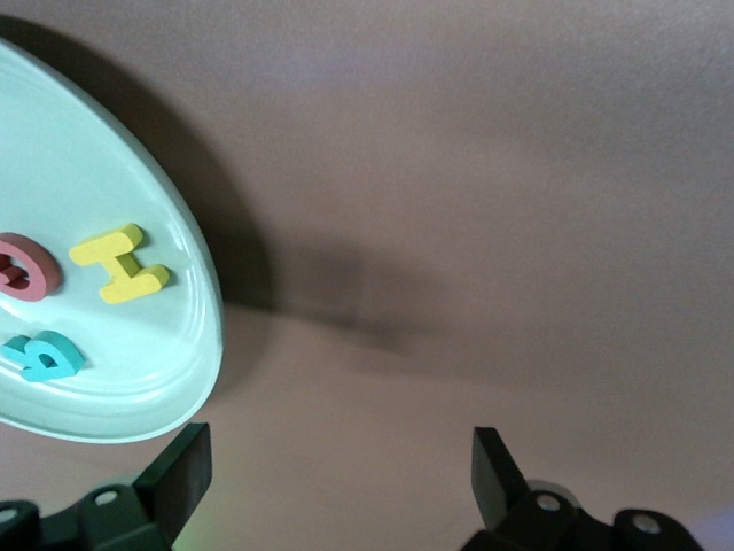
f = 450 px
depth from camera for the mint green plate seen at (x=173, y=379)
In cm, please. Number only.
22.0

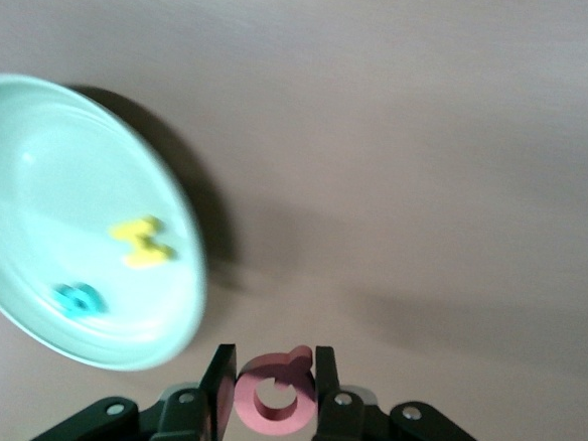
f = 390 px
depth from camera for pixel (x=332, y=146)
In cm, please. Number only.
20.3

